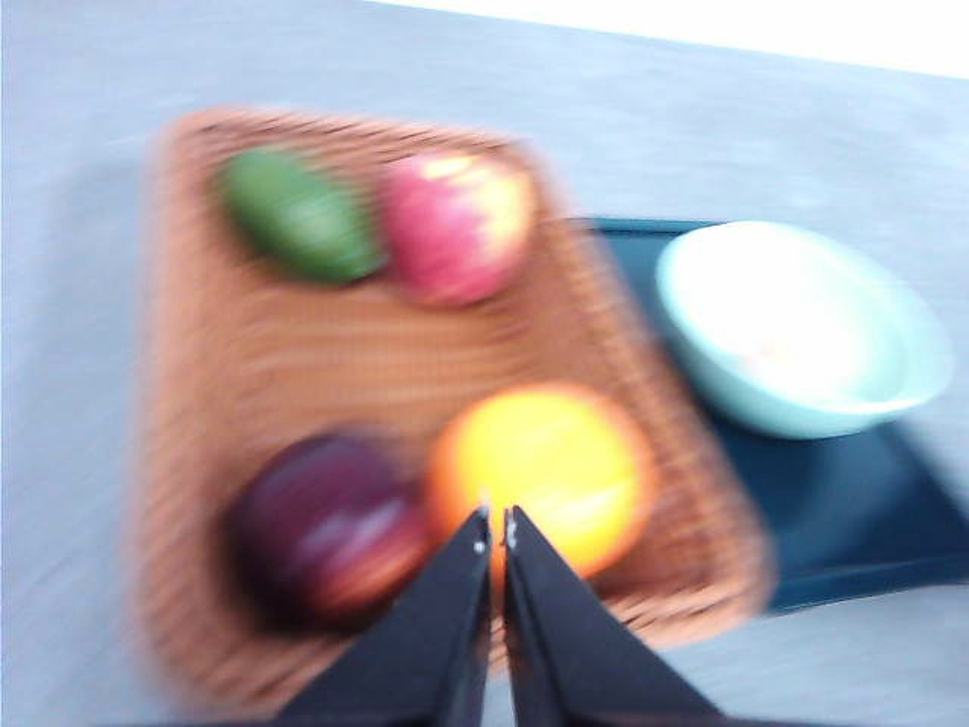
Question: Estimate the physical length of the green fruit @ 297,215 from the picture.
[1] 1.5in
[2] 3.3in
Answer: 2

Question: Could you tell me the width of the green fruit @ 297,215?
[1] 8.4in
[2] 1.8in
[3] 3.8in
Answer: 2

